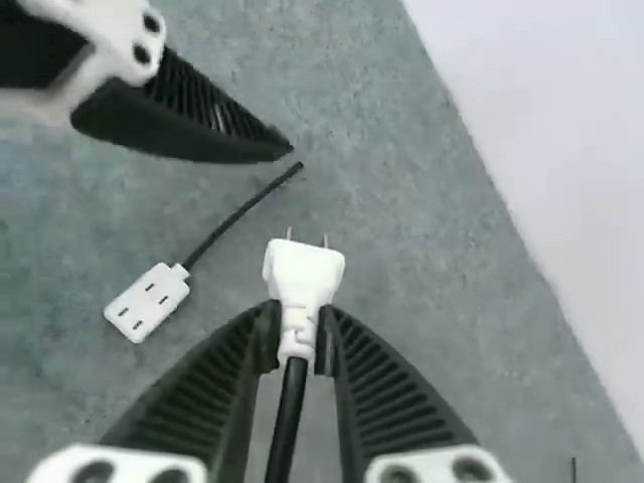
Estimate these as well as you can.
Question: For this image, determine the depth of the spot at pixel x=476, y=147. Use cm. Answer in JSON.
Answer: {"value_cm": 48.9}

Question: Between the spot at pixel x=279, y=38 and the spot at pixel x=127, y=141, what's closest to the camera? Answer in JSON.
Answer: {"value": "spot at pixel x=127, y=141"}

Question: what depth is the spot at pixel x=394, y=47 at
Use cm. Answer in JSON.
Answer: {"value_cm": 46.7}

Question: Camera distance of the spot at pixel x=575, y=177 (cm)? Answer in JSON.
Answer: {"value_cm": 43.9}

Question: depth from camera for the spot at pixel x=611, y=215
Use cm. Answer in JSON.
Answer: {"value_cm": 42.8}

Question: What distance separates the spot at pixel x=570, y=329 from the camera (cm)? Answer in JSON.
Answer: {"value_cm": 49.7}

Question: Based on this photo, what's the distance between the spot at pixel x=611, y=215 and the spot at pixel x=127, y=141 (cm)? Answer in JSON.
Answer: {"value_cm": 44.3}

